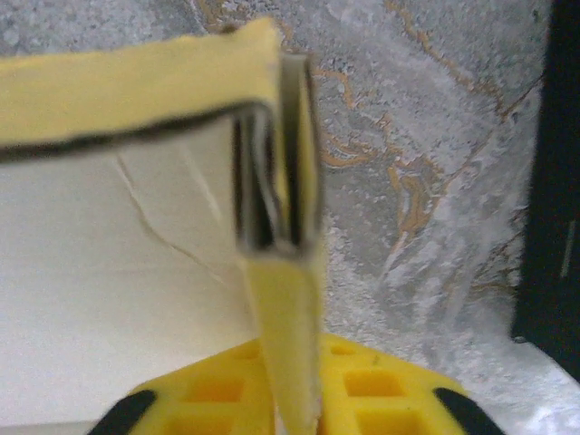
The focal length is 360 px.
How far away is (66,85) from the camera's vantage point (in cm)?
10.7

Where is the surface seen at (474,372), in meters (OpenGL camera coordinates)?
(0.090, -0.076, -0.172)

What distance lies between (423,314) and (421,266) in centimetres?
2.4

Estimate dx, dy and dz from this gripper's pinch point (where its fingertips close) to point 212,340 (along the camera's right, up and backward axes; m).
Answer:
(-0.032, -0.012, -0.044)

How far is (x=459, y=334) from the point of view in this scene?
0.534 feet

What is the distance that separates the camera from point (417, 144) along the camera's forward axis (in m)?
0.130

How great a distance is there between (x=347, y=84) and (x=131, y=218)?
8.7 cm

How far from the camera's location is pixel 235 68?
11.2 cm

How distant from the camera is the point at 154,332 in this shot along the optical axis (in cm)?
13.3

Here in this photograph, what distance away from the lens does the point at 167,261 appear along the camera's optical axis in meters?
0.126

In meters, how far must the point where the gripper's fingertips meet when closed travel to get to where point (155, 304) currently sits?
0.063

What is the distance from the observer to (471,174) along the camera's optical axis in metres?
0.137

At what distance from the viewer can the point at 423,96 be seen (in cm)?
12.4

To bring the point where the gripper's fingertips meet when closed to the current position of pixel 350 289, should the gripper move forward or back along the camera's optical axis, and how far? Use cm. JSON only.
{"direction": "forward", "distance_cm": 5.3}

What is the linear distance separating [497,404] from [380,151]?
152 millimetres

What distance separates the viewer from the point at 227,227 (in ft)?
0.417

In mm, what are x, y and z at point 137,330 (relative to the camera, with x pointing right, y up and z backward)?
(-58, -42, -132)

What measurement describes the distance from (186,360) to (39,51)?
0.116 m

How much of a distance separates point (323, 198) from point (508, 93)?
7.8 cm

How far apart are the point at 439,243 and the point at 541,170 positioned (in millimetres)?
47

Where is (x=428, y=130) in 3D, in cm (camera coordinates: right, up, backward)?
(5.0, 3.2, -12.9)

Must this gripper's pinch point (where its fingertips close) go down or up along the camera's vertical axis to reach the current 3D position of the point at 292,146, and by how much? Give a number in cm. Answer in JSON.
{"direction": "up", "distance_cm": 6.0}
